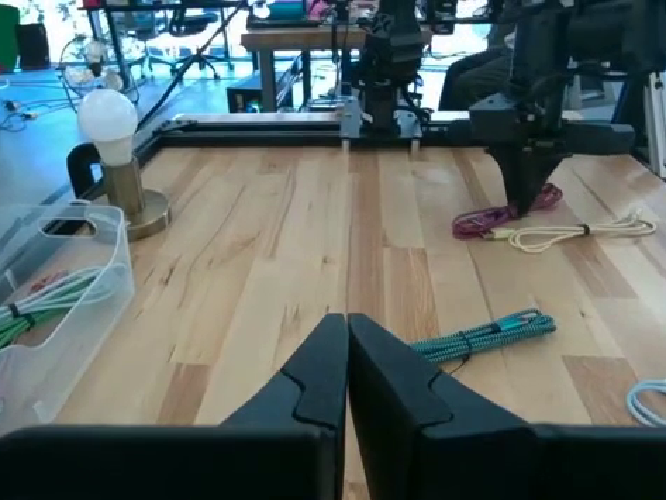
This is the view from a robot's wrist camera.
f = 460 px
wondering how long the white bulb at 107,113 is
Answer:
Approx. 78 millimetres.
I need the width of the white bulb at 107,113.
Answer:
Approx. 54 millimetres.
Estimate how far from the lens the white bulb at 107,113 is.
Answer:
Approx. 462 millimetres.
